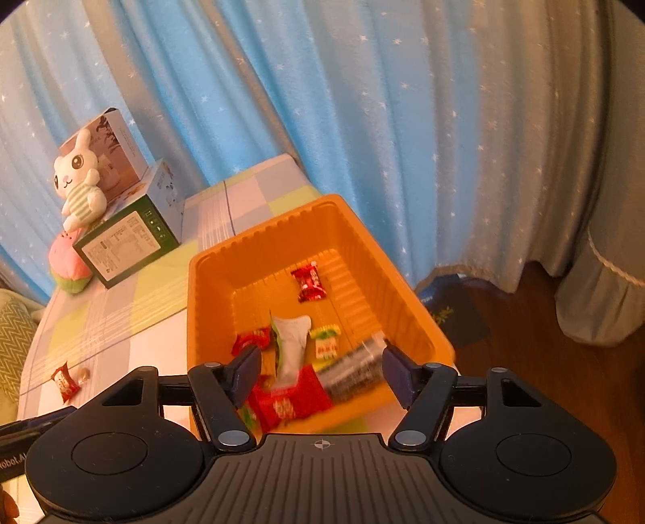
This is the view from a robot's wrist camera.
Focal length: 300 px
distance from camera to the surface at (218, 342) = 12.3 inches
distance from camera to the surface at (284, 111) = 26.5 inches
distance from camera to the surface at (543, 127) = 23.0 inches
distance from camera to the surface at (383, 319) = 11.6 inches
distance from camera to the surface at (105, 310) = 18.7 inches
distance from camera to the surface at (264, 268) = 15.7 inches
